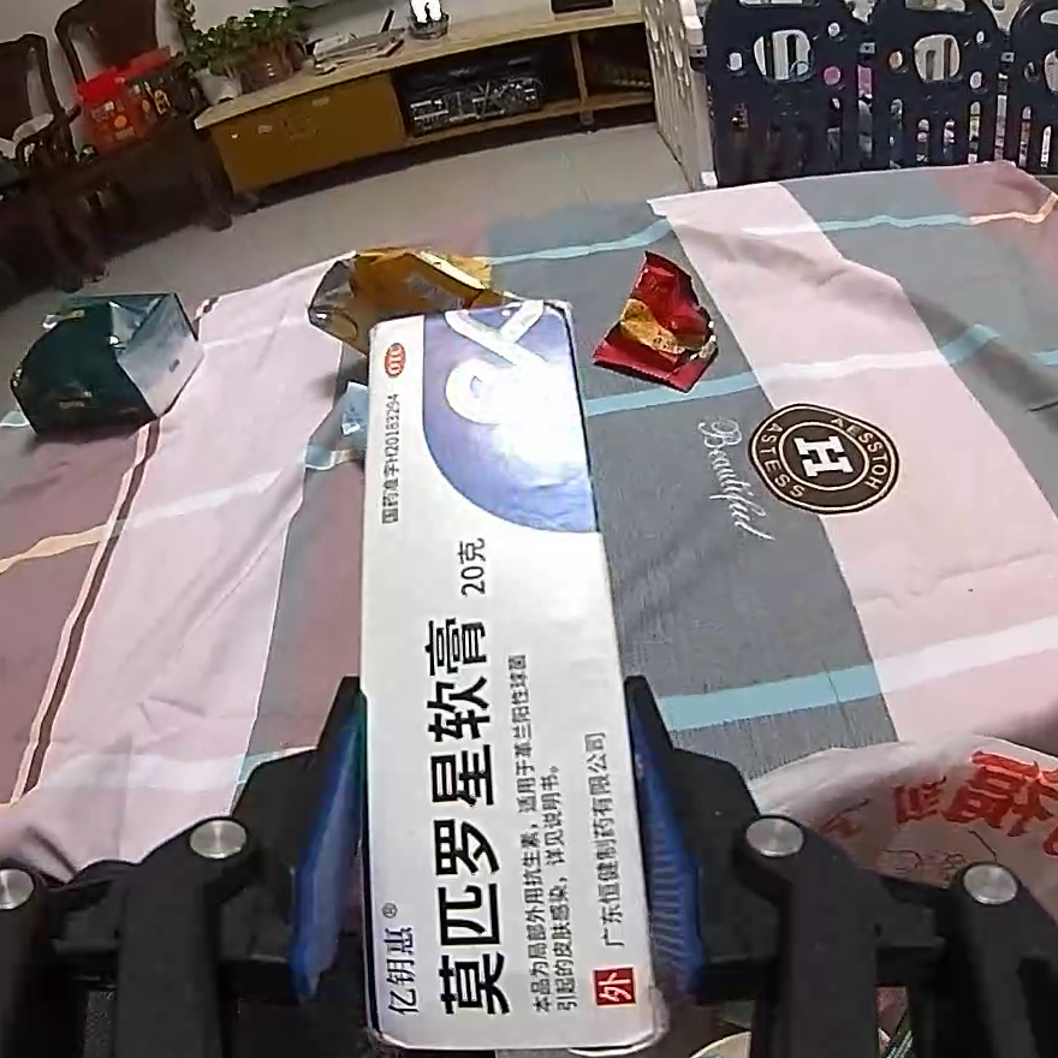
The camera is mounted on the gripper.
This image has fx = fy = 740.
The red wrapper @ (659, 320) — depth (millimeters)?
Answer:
452 mm
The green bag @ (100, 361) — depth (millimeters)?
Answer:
507 mm
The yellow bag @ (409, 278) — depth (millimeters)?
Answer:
422 mm
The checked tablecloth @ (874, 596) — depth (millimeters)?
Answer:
303 mm
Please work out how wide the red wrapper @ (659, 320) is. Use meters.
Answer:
0.065 m
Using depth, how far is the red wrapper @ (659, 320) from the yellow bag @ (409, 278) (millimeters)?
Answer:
158 mm
